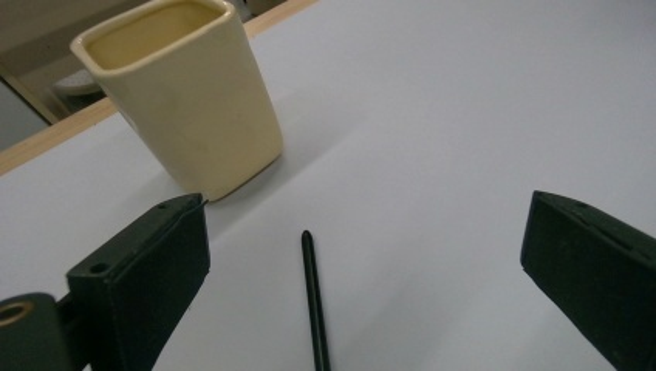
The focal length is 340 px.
The estimated distance from the surface at (461, 45) to the surface at (222, 149) is 24.4 centimetres.
Along the camera's viewing axis, the surface at (461, 45) is 31.5 centimetres out.
Of the surface at (16, 252) and the surface at (472, 36), the more distant from the viewpoint is the surface at (472, 36).
Looking at the surface at (222, 149) and the surface at (17, 19), what sits nearer the lens is the surface at (222, 149).
From the lens, the surface at (546, 102) is about 24.7 centimetres away.
The camera sees the surface at (386, 104) at a depth of 28.1 centimetres.
